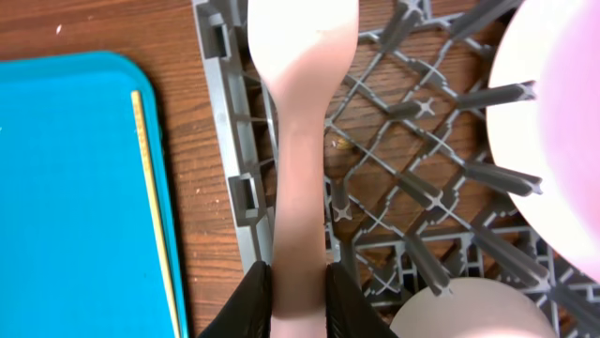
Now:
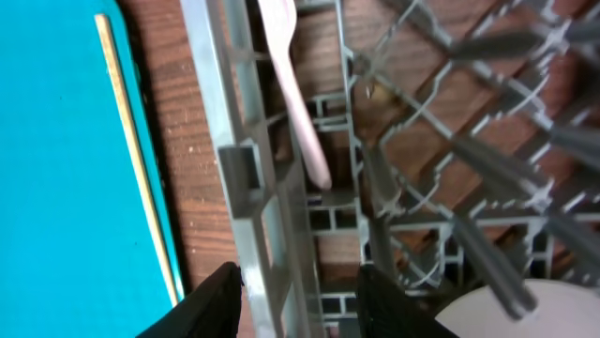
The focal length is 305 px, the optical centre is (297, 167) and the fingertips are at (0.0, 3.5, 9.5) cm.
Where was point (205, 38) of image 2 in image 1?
[222, 108]
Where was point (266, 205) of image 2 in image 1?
[259, 221]
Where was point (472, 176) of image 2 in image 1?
[417, 204]
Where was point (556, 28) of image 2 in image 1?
[454, 98]
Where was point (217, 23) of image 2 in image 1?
[229, 98]
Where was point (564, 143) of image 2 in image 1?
[475, 175]
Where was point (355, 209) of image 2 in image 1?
[329, 233]
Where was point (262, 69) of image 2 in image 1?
[255, 128]
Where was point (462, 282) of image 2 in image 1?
[418, 290]
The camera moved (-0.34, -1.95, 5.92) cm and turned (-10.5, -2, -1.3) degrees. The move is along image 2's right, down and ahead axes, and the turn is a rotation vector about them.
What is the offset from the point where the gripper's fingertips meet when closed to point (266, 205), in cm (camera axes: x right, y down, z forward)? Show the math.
Same point in image 1: (259, 221)
Lens distortion: small
Corrected for the turn = (259, 221) rotated by (10.5, 2, 1.3) degrees = (270, 164)
Disparity in y = 164 - 205 = -41 px
Pixels from centre = 164 - 167 = -3 px
Depth = (focal length × move down - pixels from centre × move ahead) / disparity = (305 × (-1.95) - (-3) × 5.92) / (-41) = (-594.75 - (-17.76)) / (-41) = -576.99 / (-41) = 14.1 cm
Right of the camera = (x - centre x) × depth / focal length = (266 - 297) × 14.1 / 305 = -1.4 cm
Down from the camera = (y - centre y) × depth / focal length = (205 - 167) × 14.1 / 305 = 1.8 cm
From the fingertips = (right, down, depth) - fingertips = (-1.4, 1.8, 14.1) - (0.0, 3.5, 9.5) = (-1.4, -1.7, 4.6) cm
Between the fingers? no
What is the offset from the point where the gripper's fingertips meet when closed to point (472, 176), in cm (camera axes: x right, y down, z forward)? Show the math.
Same point in image 1: (417, 204)
Lens distortion: small
Corrected for the turn = (417, 204) rotated by (10.5, 2, 1.3) degrees = (428, 151)
Disparity in x = 428 - 472 = -44 px
Pixels from centre = 428 - 297 = 131 px
Depth = (focal length × move right - pixels from centre × move ahead) / disparity = (305 × (-0.34) - 131 × 5.92) / (-44) = (-103.7 - 775.52) / (-44) = -879.22 / (-44) = 20.0 cm
Right of the camera ≈ 11.6 cm
Down from the camera ≈ 0.5 cm
From the fingertips = (right, down, depth) - fingertips = (11.6, 0.5, 20.0) - (0.0, 3.5, 9.5) = (11.6, -3.0, 10.5) cm
Between the fingers? no
